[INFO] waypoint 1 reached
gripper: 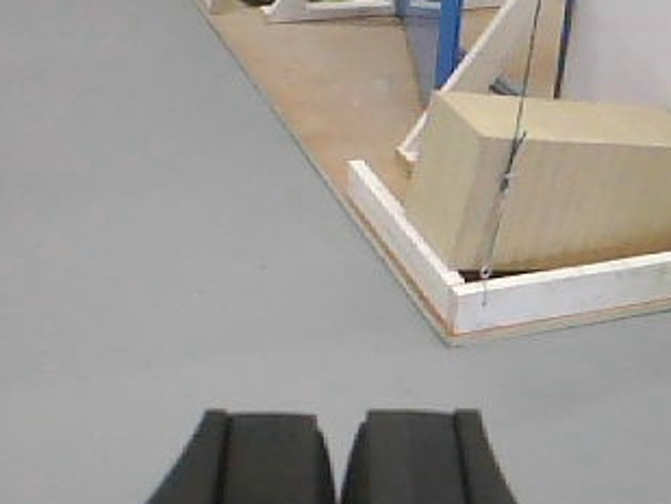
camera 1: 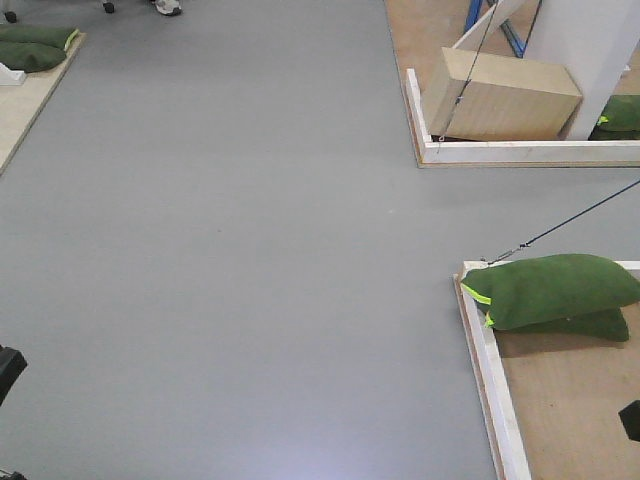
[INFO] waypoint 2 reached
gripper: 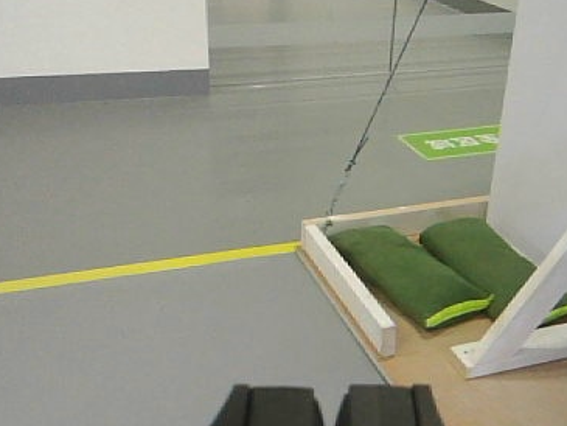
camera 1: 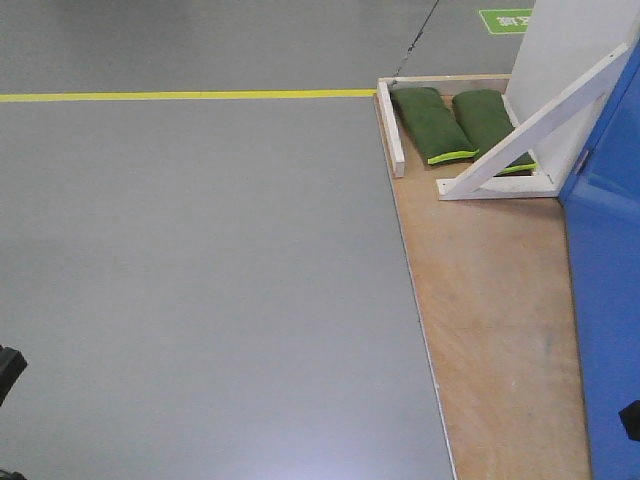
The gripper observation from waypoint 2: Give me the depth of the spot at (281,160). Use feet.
8.6

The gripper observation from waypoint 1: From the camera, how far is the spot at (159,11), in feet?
10.7

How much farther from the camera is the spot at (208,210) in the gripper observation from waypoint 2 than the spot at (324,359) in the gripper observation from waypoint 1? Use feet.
1.8

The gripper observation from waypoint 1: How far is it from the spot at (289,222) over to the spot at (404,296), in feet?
1.1

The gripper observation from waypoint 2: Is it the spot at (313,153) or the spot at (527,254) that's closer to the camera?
spot at (527,254)

